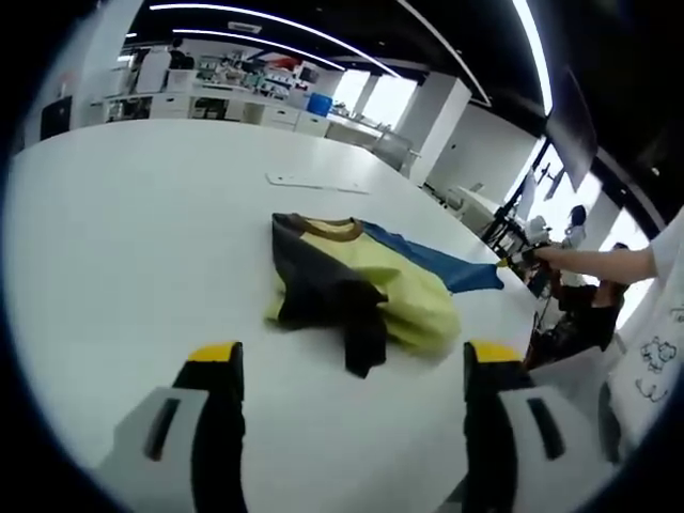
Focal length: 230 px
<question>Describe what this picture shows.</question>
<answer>A wide-angle view shows a crumpled long-sleeved shirt on a white table between two gripper fingers, with people and cluttered workbenches in a bright room behind.</answer>
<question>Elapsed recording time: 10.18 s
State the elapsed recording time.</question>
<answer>The elapsed recording time is 10.18 s.</answer>
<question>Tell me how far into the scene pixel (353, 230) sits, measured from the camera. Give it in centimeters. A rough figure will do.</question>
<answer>about 41 cm</answer>
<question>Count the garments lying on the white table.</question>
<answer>There is one garment on the table.</answer>
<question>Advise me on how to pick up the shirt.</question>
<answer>Pinch a raised fold of the fabric gently and lift slowly so it doesn't drag or snag.</answer>
